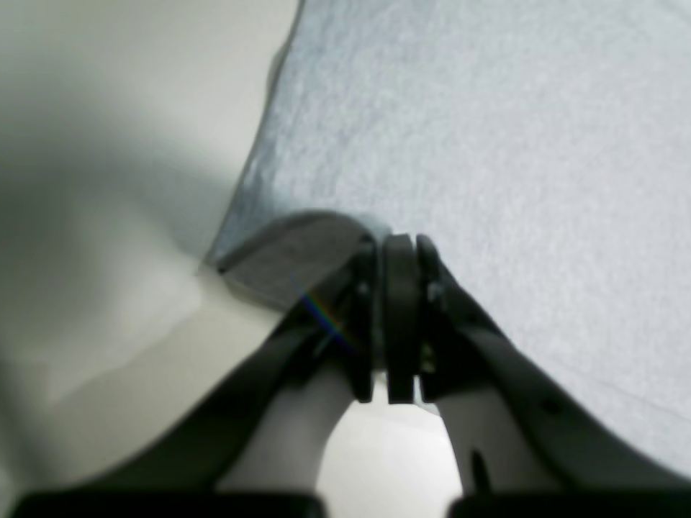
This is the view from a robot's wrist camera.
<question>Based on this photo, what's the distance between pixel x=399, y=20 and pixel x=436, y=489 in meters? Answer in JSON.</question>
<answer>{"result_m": 0.282}</answer>
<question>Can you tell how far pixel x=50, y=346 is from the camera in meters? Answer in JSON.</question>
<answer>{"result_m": 0.187}</answer>
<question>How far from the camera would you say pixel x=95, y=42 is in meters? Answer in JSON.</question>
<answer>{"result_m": 0.208}</answer>
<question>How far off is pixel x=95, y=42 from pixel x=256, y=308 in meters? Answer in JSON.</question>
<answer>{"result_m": 0.154}</answer>
